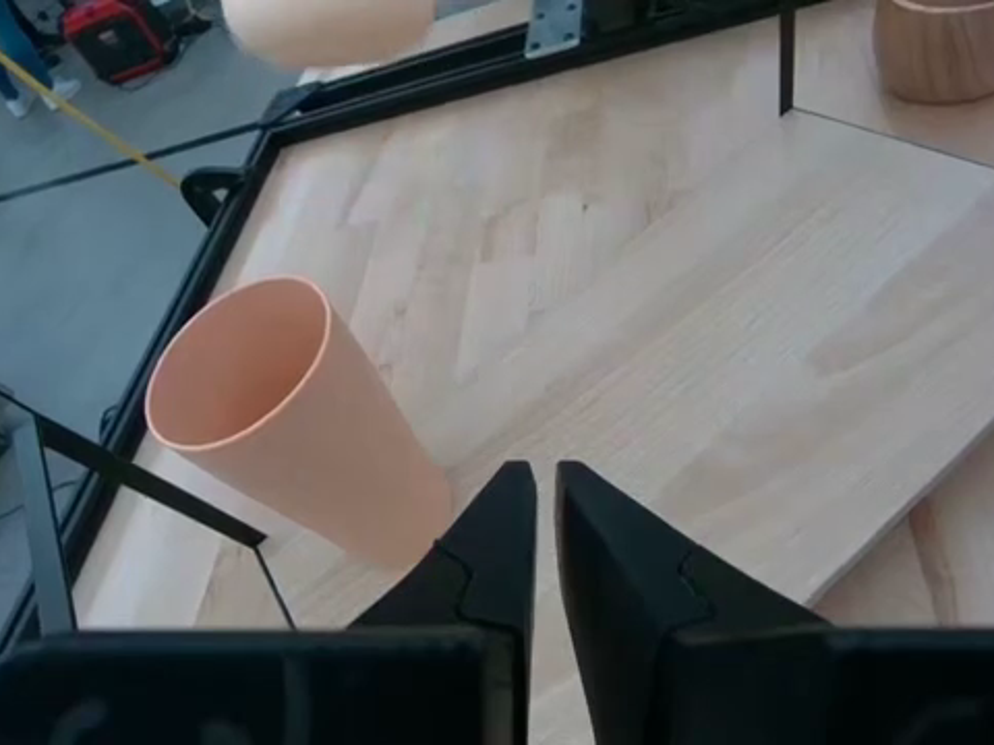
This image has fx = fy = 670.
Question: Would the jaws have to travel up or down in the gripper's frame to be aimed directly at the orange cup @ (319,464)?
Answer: down

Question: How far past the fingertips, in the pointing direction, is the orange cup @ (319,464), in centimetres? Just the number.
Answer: 11.7

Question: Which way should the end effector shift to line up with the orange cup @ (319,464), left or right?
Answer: left

